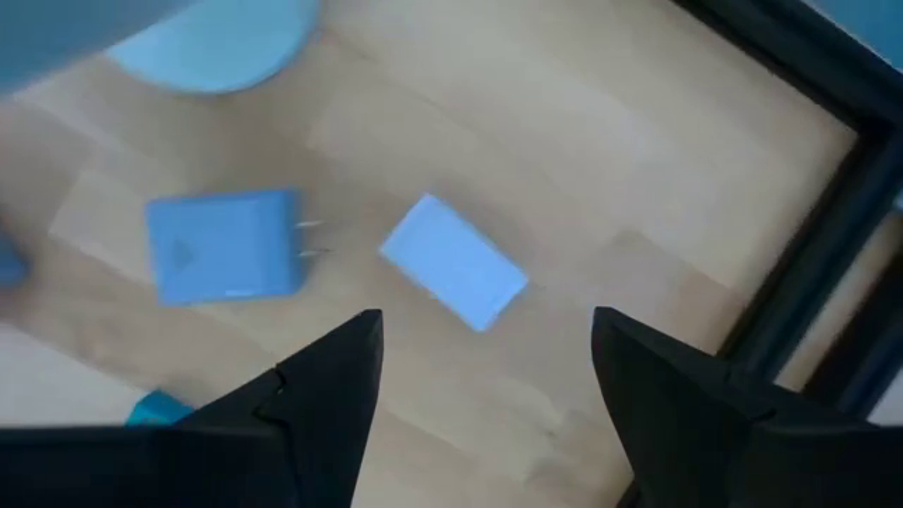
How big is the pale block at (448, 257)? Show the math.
True size ≈ 6.1 cm
Edges: (403, 220), (506, 306)
Apparent size = √((506 - 403)² + (306 - 220)²) = 134 px
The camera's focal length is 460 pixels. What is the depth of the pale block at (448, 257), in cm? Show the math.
Depth = focal length × true size / apparent size = 460 × 6.1 / 134 = 20.9 cm
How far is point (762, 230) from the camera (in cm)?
23.3
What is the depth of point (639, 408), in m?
0.084
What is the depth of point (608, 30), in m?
0.215
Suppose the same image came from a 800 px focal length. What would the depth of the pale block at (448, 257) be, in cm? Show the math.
Depth = focal length × true size / apparent size = 800 × 6.1 / 134 = 36.4 cm
